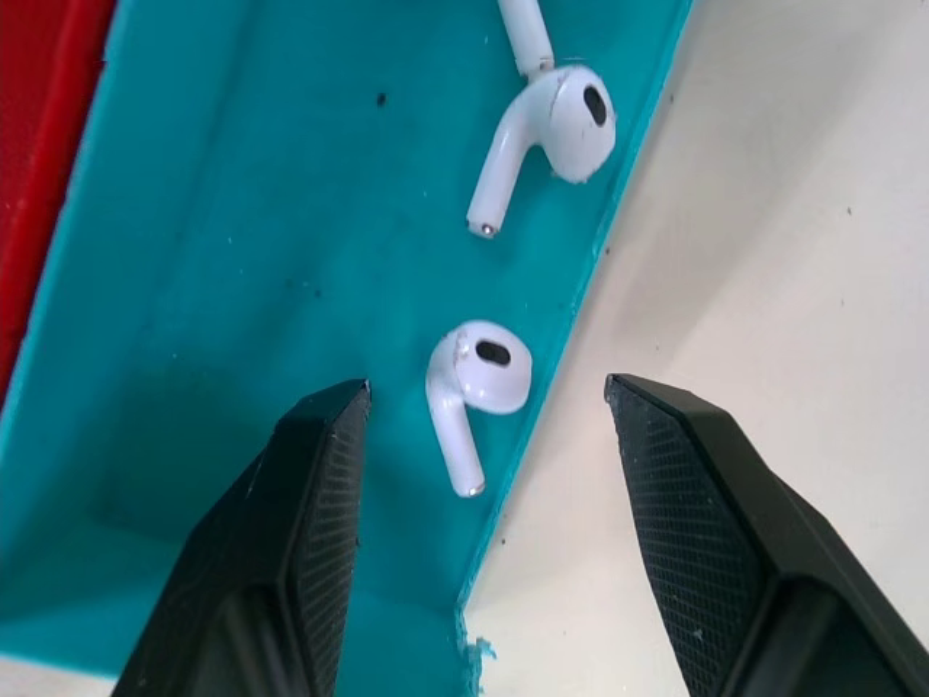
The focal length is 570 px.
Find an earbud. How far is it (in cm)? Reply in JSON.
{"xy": [479, 363], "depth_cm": 10.7}
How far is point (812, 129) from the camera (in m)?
0.127
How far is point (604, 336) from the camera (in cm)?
12.6
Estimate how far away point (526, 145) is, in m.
0.106
